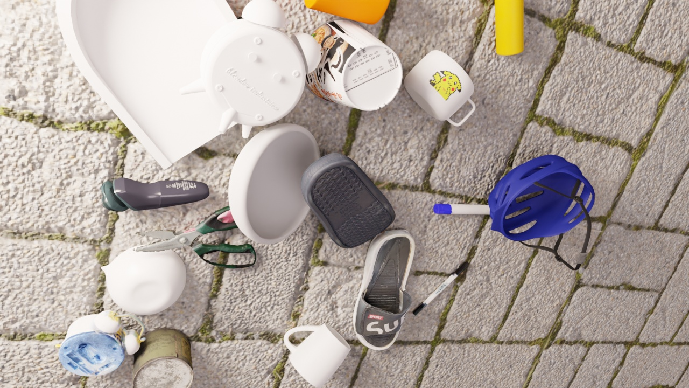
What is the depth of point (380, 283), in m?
0.889
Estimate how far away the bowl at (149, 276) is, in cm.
74.1
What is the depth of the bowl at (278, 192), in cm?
71.6
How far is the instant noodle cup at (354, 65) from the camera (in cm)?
68.3
